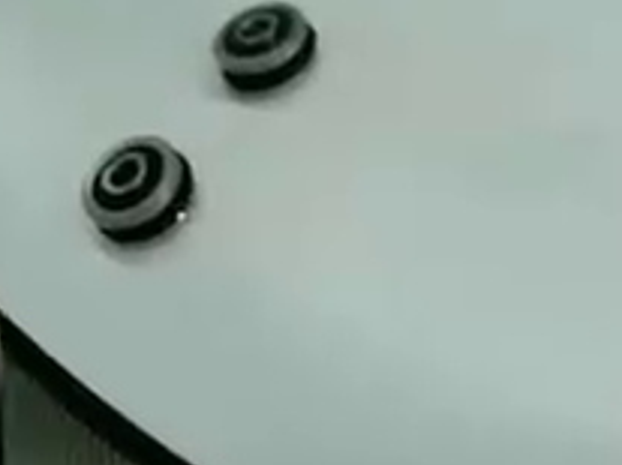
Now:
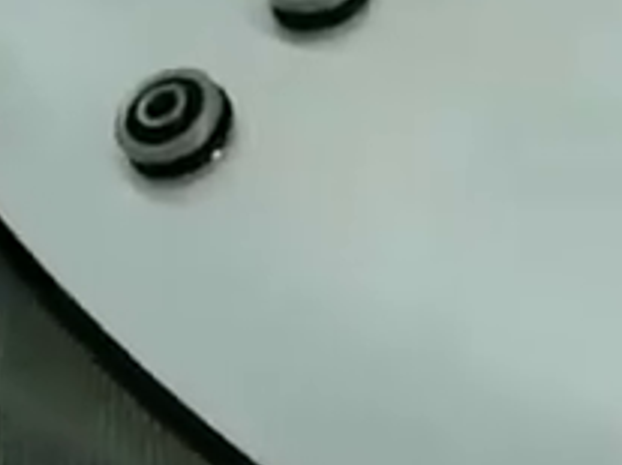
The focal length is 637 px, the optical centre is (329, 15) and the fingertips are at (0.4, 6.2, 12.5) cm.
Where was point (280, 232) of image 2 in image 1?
[246, 283]
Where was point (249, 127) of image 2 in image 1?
[209, 187]
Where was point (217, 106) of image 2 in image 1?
[177, 170]
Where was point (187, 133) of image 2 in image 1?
[150, 198]
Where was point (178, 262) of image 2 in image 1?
[154, 320]
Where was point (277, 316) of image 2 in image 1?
[250, 361]
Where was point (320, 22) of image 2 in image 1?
[267, 81]
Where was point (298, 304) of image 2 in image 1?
[269, 348]
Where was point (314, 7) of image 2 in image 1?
[261, 68]
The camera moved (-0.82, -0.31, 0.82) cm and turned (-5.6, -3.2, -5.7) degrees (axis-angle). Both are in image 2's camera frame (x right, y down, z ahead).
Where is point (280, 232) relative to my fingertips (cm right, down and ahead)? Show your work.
In image 1: (246, 283)
Lens distortion: too large to triangulate
Depth ≈ 19.7 cm
Right of the camera ≈ -1.6 cm
Down from the camera ≈ 7.0 cm
Offset = (right, down, depth) − fingertips = (-1.6, 7.0, 19.7) − (0.4, 6.2, 12.5) = (-2.0, 0.8, 7.2) cm
Would the fingertips close on that exact spot? no
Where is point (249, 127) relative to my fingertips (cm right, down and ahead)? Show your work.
In image 1: (209, 187)
Lens distortion: too large to triangulate
Depth ≈ 23.2 cm
Right of the camera = (x − centre x) × depth ÷ focal length = (249 − 329) × 23.2 ÷ 637 = -2.9 cm
Down from the camera = (y − centre y) × depth ÷ focal length = (127 − 15) × 23.2 ÷ 637 = 4.1 cm
Offset = (right, down, depth) − fingertips = (-2.9, 4.1, 23.2) − (0.4, 6.2, 12.5) = (-3.3, -2.1, 10.7) cm
Would the fingertips close on that exact spot? no
